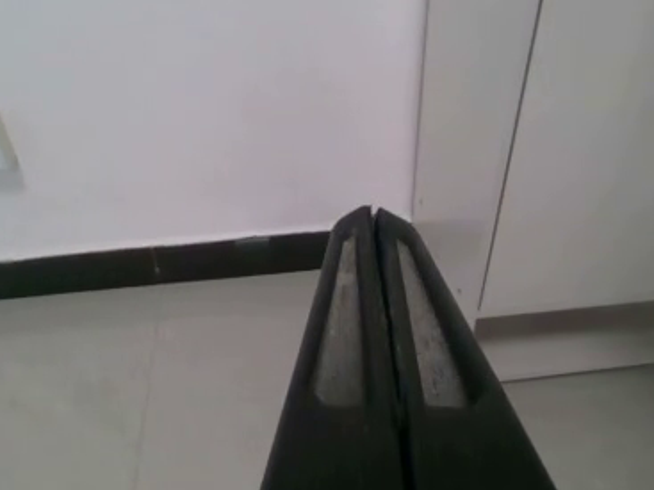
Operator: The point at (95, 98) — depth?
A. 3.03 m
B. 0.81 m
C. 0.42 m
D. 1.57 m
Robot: B. 0.81 m
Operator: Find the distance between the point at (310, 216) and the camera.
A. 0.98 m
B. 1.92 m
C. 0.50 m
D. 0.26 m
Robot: A. 0.98 m
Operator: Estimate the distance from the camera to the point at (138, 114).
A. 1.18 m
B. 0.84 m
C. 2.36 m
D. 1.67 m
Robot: B. 0.84 m
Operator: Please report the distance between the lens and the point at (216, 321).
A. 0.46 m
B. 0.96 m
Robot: B. 0.96 m
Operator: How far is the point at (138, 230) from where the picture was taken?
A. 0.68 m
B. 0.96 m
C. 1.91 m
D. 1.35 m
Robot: B. 0.96 m
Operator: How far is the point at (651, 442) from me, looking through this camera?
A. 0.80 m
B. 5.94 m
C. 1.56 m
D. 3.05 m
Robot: A. 0.80 m
